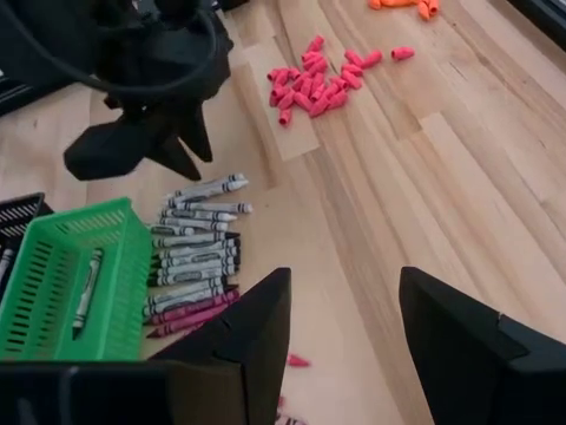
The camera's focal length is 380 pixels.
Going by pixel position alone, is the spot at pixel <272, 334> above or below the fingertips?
below

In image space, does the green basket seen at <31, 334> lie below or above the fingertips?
below

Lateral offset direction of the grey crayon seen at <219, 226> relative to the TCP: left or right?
left

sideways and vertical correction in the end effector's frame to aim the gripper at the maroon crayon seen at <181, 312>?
4.9 inches left and 5.5 inches down

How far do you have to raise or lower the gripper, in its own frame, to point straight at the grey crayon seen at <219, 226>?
3.2 inches down

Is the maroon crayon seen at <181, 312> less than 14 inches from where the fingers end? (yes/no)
yes

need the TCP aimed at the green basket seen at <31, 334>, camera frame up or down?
down

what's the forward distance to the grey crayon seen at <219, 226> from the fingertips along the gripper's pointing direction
9.5 inches

